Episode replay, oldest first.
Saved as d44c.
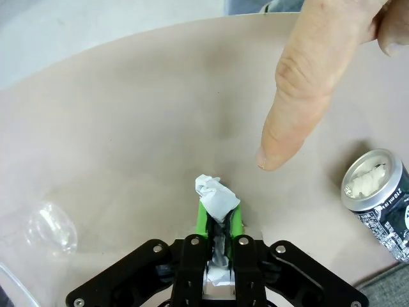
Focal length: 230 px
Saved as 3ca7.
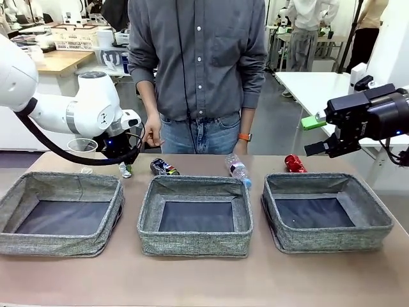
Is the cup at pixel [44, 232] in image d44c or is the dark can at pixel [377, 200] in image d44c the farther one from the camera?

cup

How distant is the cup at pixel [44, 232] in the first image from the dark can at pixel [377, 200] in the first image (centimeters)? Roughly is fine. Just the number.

27

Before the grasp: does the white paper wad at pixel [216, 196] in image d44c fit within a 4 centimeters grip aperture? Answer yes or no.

yes

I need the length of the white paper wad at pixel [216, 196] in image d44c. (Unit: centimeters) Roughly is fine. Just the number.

3

